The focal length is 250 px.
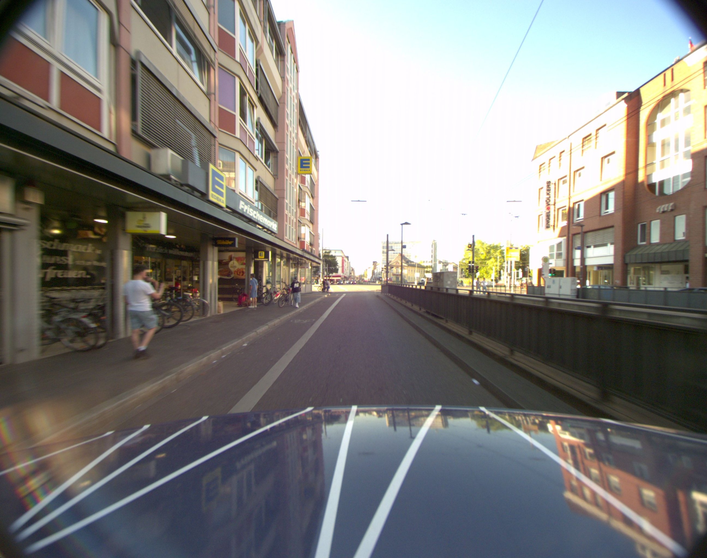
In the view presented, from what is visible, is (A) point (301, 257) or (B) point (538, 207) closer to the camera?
(A) point (301, 257)

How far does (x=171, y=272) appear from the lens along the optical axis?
1131 cm

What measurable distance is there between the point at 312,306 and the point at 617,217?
26771 mm

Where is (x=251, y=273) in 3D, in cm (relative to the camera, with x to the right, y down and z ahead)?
(-519, -41, 1247)

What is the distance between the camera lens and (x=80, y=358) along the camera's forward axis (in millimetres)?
4731

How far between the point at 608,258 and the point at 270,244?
28.7 metres

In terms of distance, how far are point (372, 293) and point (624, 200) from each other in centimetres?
2305

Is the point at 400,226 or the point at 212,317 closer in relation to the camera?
the point at 212,317

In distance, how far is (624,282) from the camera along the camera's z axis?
21.0 m

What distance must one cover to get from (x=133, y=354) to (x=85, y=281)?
554 centimetres

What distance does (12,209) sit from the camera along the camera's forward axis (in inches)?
150

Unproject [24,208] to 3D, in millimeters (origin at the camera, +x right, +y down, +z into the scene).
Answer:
(-5179, -1146, 3894)

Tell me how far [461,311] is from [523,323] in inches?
85.9

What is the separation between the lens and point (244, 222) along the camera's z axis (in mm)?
9374

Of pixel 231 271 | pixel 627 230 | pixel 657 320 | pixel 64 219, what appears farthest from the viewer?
pixel 627 230

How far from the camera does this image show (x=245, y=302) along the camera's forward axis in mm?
12392

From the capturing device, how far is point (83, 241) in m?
7.56

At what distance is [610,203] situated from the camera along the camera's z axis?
25.8m

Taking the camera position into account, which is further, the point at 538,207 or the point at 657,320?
the point at 538,207

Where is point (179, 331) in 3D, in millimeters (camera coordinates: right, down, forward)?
(-5056, 1425, 7153)

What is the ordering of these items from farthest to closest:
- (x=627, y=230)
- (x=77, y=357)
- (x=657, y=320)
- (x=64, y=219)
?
1. (x=627, y=230)
2. (x=657, y=320)
3. (x=64, y=219)
4. (x=77, y=357)

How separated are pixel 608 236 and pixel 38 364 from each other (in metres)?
34.0

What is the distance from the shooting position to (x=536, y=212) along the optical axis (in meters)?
31.1
